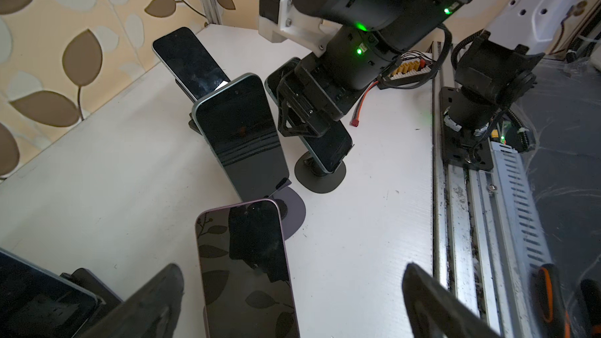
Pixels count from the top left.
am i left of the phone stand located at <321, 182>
Yes
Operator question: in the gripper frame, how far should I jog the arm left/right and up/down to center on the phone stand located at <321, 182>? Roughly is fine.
Right: 2 in, down: 5 in
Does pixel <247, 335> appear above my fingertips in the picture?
No
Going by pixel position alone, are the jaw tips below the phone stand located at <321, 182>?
Yes
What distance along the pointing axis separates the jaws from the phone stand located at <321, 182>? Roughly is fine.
9 in
